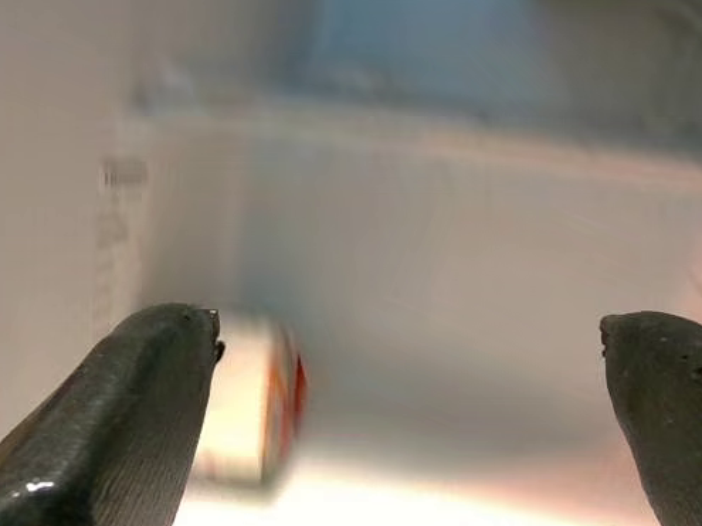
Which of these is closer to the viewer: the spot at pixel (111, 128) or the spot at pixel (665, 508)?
Looks like the spot at pixel (665, 508).

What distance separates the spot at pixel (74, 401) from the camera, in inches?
Somewhere near 2.6 inches.

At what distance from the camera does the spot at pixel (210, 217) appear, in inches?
Depth: 12.1 inches.

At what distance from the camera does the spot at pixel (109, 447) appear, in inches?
I'd say 2.5 inches.

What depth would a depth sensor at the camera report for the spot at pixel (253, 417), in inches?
Its depth is about 9.7 inches.

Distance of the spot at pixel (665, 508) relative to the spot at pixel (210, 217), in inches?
Best guess: 10.4 inches.

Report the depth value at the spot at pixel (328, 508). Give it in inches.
It's 10.0 inches away.

